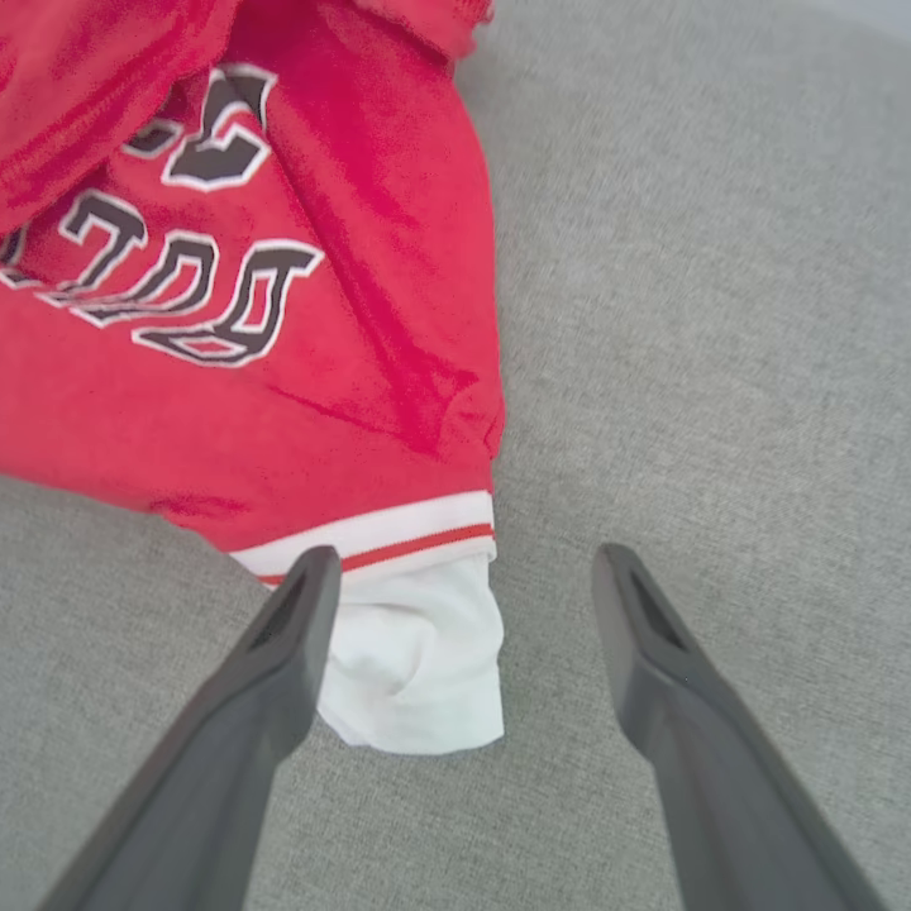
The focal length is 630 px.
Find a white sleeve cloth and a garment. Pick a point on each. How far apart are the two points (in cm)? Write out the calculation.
White sleeve cloth: pixel (409, 700), depth ≈ 17.4 cm
Garment: pixel (201, 352), depth ≈ 20.3 cm
Gap across the image ≈ 12.2 cm
Depth gap = 20.3 − 17.4 = 2.9 cm
Total distance = √(gap across the image² + depth gap²) = √(12.2² + 2.9²) = 12.5 cm
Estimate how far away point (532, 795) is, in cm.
19.6
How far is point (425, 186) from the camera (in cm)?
21.5
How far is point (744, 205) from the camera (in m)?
0.24
